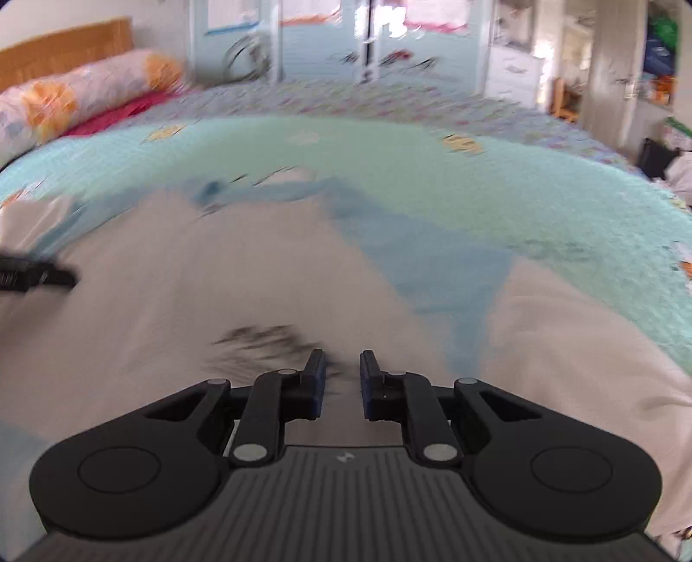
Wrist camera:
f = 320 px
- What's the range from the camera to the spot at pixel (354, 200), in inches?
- 11.7in, roughly.
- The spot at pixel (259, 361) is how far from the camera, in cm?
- Estimated at 15.8cm.
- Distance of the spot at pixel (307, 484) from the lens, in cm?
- 4.9cm from the camera.
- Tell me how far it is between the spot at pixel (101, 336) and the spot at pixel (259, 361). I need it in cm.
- I'd say 11.3cm.
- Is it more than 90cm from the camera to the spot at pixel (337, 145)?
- No.
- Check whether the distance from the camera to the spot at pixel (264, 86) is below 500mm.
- No.
